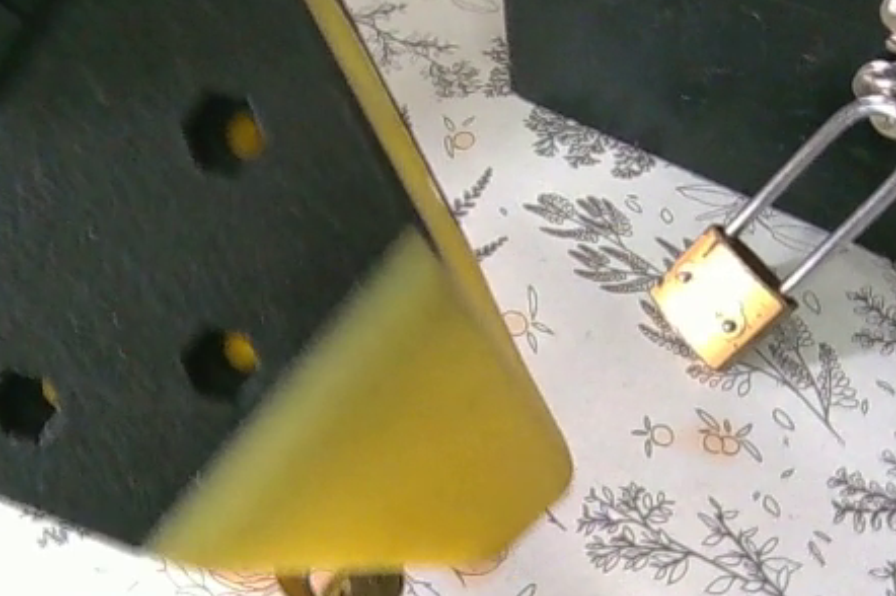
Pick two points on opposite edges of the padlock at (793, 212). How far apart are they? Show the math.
Actual span ≈ 2.3 cm
Endpoints: (766, 183), (831, 253)
Span in pixels = √((831 − 766)² + (253 − 183)²) = 96 px
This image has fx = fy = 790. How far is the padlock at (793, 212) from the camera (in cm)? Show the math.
Depth = focal length × actual span ÷ span in pixels = 790 × 2.3 ÷ 96 = 18.9 cm
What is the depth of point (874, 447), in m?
0.196
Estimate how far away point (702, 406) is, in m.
0.209
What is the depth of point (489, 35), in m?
0.290
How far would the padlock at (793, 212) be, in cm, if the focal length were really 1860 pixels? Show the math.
Depth = focal length × actual span ÷ span in pixels = 1860 × 2.3 ÷ 96 = 44.6 cm
